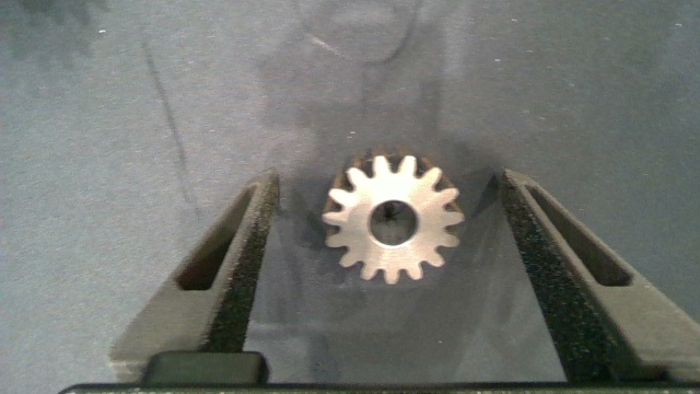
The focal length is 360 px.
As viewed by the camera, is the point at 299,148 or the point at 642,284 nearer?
the point at 642,284

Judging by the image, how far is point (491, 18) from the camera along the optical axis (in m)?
0.111

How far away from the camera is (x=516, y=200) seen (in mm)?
107

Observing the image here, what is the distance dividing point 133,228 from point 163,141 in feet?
0.125

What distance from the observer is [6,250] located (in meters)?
0.141

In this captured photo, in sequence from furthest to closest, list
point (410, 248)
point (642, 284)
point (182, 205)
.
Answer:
point (182, 205) > point (410, 248) > point (642, 284)

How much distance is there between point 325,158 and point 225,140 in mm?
36

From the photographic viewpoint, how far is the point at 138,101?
12.2cm

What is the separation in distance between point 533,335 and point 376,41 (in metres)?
0.132

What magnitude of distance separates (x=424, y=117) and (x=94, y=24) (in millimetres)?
112

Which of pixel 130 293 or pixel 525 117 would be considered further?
pixel 130 293

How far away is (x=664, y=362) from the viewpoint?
61mm

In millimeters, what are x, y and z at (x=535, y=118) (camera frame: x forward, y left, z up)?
(120, -61, 27)

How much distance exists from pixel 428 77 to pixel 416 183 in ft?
0.125

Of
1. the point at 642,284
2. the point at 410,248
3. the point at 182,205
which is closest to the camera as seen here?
the point at 642,284

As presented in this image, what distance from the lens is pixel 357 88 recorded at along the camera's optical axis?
118 millimetres

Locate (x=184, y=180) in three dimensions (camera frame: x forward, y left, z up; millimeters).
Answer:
(130, 63, 6)

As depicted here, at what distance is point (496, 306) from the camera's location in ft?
0.474

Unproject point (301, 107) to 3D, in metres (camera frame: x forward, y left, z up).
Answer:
(0.121, 0.018, 0.031)

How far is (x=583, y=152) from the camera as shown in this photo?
0.123m

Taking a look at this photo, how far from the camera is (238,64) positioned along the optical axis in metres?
0.117

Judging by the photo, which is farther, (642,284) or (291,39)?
(291,39)

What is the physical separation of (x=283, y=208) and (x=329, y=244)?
0.101 feet
